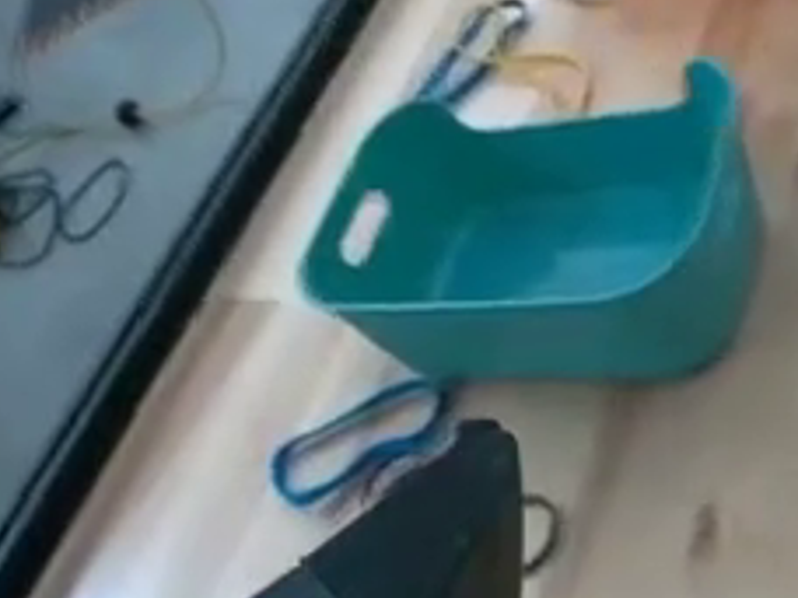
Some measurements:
Work out how long the teal basket located at (533, 253) is. Give it in cm. Answer: 16.1
Find the depth of the teal basket located at (533, 253). Give it in cm. Answer: 43.9
